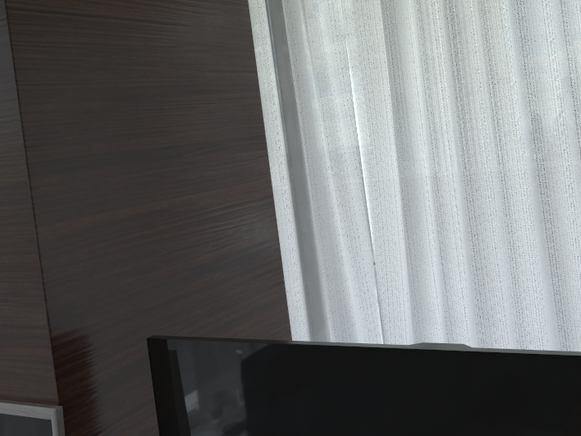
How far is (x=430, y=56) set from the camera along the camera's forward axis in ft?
8.16

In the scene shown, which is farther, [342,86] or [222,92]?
[342,86]

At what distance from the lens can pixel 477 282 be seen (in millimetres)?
2492

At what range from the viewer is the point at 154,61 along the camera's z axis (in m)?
1.68

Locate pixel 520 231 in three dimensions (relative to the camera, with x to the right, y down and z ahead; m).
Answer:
(0.78, 0.05, 2.43)

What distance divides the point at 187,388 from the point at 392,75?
144 cm

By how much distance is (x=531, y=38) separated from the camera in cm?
225

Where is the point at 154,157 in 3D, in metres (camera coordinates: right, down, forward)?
(-0.31, -0.14, 1.67)

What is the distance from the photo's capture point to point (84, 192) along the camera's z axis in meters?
1.50

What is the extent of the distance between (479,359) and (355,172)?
1.63 meters

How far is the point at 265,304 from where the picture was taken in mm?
2009

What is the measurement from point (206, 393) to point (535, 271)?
1428 mm

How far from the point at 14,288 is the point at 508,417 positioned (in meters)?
0.94

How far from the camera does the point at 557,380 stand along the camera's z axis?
1.07 m

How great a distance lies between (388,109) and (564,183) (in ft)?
2.23

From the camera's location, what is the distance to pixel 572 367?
1051 millimetres

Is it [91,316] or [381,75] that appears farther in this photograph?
[381,75]

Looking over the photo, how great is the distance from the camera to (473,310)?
8.34 feet

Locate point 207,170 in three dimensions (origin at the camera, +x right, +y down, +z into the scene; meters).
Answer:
(-0.21, -0.12, 1.83)

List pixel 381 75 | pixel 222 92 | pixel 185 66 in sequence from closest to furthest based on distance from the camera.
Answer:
pixel 185 66, pixel 222 92, pixel 381 75

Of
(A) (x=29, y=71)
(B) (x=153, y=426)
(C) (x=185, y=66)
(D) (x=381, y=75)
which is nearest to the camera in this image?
(A) (x=29, y=71)

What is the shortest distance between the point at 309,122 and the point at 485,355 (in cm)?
175

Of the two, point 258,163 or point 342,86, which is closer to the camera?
point 258,163
